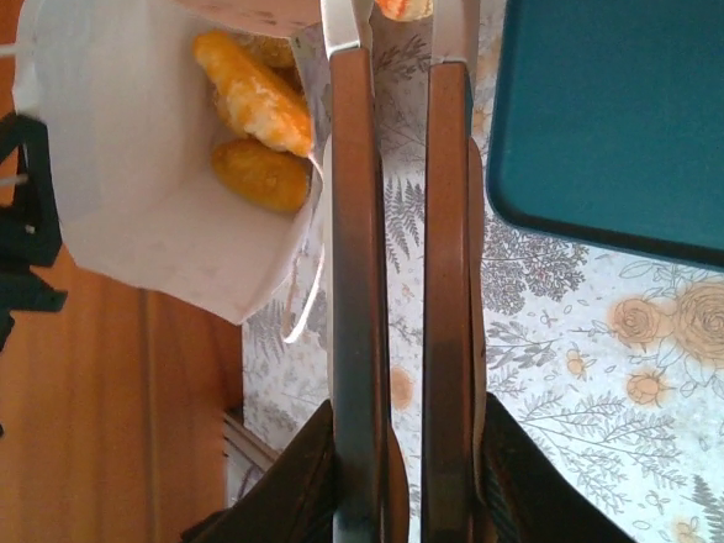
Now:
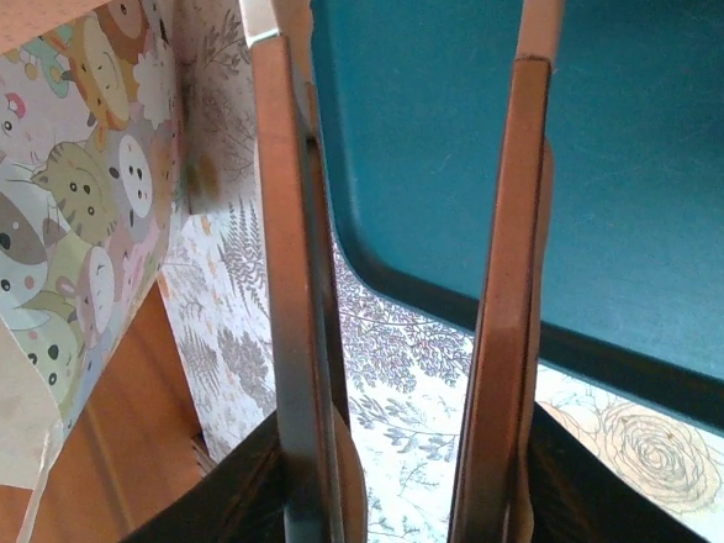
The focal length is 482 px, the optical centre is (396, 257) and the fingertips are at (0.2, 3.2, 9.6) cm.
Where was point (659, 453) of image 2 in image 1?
[718, 319]
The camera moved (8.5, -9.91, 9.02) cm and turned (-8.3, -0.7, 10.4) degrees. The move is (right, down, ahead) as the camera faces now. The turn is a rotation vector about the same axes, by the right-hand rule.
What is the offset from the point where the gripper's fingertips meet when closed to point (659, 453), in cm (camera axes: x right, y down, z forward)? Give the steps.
Match in image 1: (718, 319)
Lens distortion: small
Corrected for the turn = (718, 319) rotated by (8.3, 0.7, -10.4) degrees = (726, 189)
Disparity in y = 189 - 453 = -264 px
Pixels from centre = 189 - 257 = -68 px
Depth = (focal length * move down - pixels from centre * move ahead) / disparity = (482 * (-9.91) - (-68) * 9.02) / (-264) = (-4776.62 - (-613.36)) / (-264) = -4163.26 / (-264) = 15.8 cm
Right of the camera = (x - centre x) * depth / focal length = (659 - 396) * 15.8 / 482 = 8.6 cm
Down from the camera = (y - centre y) * depth / focal length = (453 - 257) * 15.8 / 482 = 6.4 cm
From the fingertips = (right, down, depth) - fingertips = (8.6, 6.4, 15.8) - (0.2, 3.2, 9.6) = (8.4, 3.2, 6.2) cm
Would closing now pinch that exact spot? no
